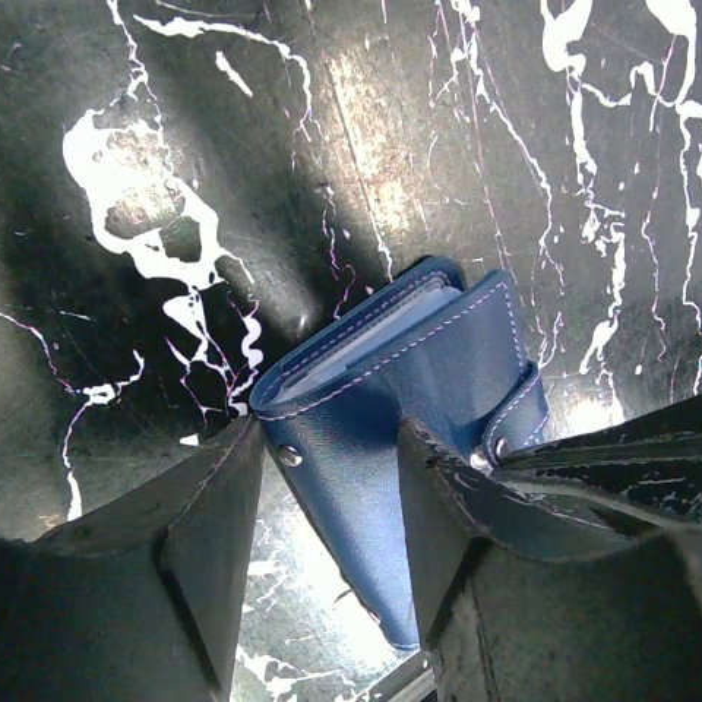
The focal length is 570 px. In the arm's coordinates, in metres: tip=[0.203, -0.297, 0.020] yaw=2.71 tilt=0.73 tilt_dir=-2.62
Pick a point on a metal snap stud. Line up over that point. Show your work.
Metal snap stud: pixel (288, 454)
Going straight down, the gripper lands at: (326, 430)
Gap right in the picture ≈ -0.011 m
Gap up in the picture ≈ -0.003 m
Picture right, in the arm's axes = (cos(yaw), sin(yaw)) = (cos(2.71), sin(2.71)) = (-0.908, 0.418)
Picture up, in the arm's axes = (-sin(yaw), cos(yaw)) = (-0.418, -0.908)
Move = gap right * picture right + gap up * picture up = -0.011 * (-0.908, 0.418) + (-0.003) * (-0.418, -0.908) = (0.011, -0.002) m
Goal = tip + move = (0.203, -0.297) + (0.011, -0.002) = (0.214, -0.299) m
Length of the move = sqrt(0.011^2 + (-0.002)^2) = 0.011 m
Lined up before the move (within 0.02 m)? 0.011 < 0.02, so yes
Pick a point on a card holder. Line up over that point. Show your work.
Card holder: pixel (427, 351)
Going straight down, the gripper lands at: (326, 430)
Gap right in the picture ≈ 0.026 m
Gap up in the picture ≈ 0.021 m
Picture right, in the arm's axes = (cos(yaw), sin(yaw)) = (cos(2.71), sin(2.71)) = (-0.908, 0.418)
Picture up, in the arm's axes = (-sin(yaw), cos(yaw)) = (-0.418, -0.908)
Move = gap right * picture right + gap up * picture up = 0.026 * (-0.908, 0.418) + 0.021 * (-0.418, -0.908) = (-0.032, -0.008) m
Goal = tip + move = (0.203, -0.297) + (-0.032, -0.008) = (0.171, -0.305) m
Length of the move = sqrt((-0.032)^2 + (-0.008)^2) = 0.033 m
Lined up before the move (within 0.02 m)? 0.033 >= 0.02, so no
